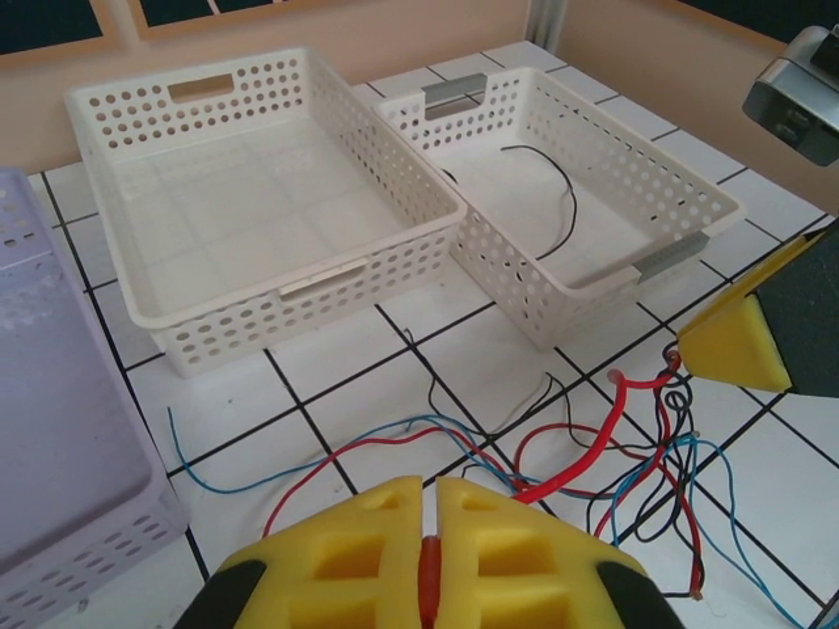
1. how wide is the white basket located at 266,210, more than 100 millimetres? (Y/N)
Y.
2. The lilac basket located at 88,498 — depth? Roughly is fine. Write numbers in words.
Three hundred twenty-nine millimetres.
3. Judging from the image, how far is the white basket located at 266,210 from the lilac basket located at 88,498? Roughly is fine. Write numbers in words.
Two hundred ninety-seven millimetres.
